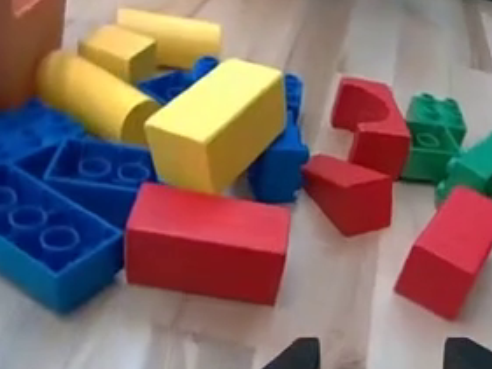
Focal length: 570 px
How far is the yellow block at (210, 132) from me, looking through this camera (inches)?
8.6 in from the camera.
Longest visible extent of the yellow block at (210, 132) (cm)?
It's about 6.9 cm long.
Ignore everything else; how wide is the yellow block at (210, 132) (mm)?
Best guess: 38 mm.
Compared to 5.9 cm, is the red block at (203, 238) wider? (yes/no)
no
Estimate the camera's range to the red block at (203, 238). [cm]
Maybe 21.1 cm.
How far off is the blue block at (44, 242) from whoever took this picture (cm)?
Looks like 20.6 cm.
